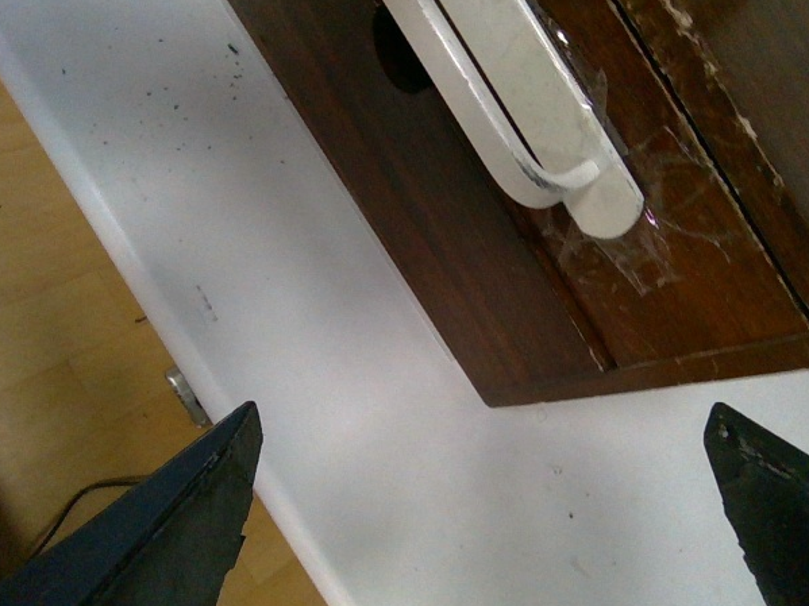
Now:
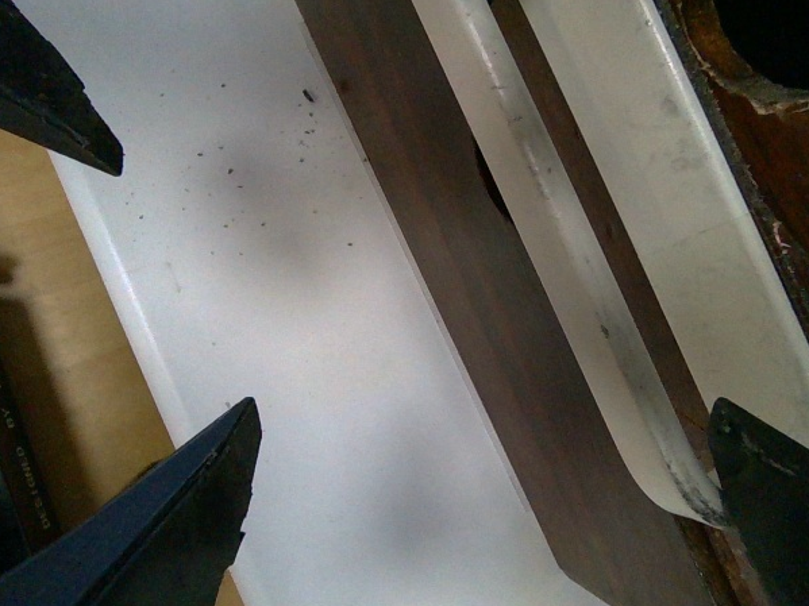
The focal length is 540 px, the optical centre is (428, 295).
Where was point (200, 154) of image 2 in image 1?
[149, 93]
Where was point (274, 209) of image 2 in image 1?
[217, 136]
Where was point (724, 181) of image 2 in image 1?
[519, 1]
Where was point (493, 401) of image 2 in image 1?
[413, 269]
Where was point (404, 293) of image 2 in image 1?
[331, 198]
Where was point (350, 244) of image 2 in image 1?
[282, 162]
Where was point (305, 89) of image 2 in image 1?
[230, 43]
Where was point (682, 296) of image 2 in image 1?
[513, 85]
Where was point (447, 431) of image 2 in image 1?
[380, 302]
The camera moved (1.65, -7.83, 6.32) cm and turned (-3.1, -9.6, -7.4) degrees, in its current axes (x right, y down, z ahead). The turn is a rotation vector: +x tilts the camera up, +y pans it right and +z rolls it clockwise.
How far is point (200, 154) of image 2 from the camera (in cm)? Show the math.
In image 1: (149, 93)
Lens distortion: small
Corrected for the turn = (149, 93) rotated by (3.1, 9.6, 7.4) degrees = (278, 46)
Disparity in y = 46 - 154 = -108 px
Pixels from centre = 46 - 295 = -249 px
Depth = (focal length * move down - pixels from centre * move ahead) / disparity = (540 * (-7.83) - (-249) * 6.32) / (-108) = (-4228.2 - (-1573.68)) / (-108) = -2654.52 / (-108) = 24.6 cm
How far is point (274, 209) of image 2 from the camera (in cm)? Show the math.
In image 1: (217, 136)
Lens distortion: small
Corrected for the turn = (217, 136) rotated by (3.1, 9.6, 7.4) degrees = (336, 92)
Disparity in y = 92 - 209 = -117 px
Pixels from centre = 92 - 295 = -203 px
Depth = (focal length * move down - pixels from centre * move ahead) / disparity = (540 * (-7.83) - (-203) * 6.32) / (-117) = (-4228.2 - (-1282.96)) / (-117) = -2945.24 / (-117) = 25.2 cm
